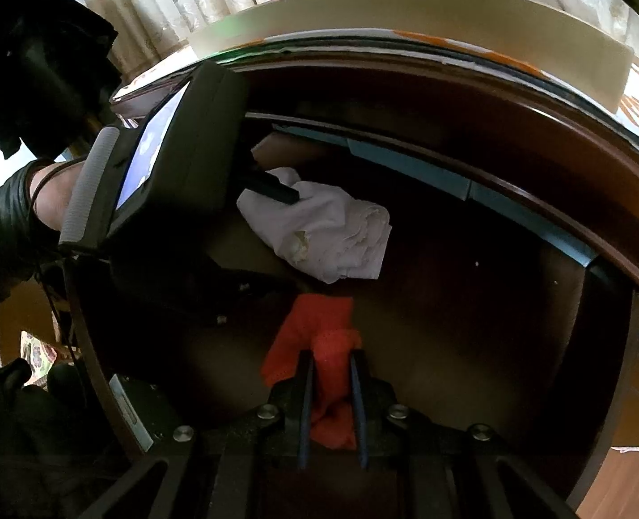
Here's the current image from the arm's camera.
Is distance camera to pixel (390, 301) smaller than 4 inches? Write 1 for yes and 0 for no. 0
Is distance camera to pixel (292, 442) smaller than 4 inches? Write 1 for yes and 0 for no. 1
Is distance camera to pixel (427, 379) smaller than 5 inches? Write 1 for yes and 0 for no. 0
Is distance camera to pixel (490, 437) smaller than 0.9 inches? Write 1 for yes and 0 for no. 0
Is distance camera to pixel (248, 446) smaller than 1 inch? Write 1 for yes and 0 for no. 0
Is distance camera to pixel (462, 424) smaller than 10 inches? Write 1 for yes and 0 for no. 1
